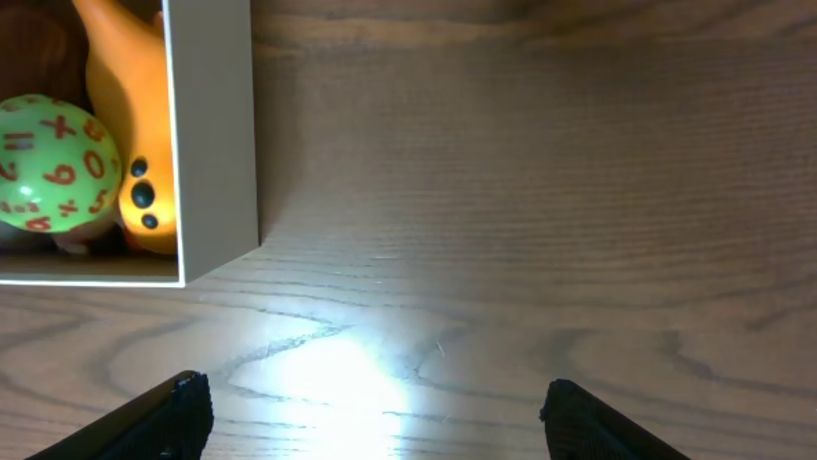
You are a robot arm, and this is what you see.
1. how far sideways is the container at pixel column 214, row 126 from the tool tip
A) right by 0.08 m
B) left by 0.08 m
B
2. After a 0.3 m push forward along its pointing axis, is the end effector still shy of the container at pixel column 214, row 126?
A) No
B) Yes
A
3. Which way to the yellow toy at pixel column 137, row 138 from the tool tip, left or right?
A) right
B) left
B
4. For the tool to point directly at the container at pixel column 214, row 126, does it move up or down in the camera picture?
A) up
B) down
A
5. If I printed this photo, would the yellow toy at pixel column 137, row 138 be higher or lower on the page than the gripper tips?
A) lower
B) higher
B
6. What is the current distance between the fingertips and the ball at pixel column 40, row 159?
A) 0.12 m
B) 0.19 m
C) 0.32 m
B
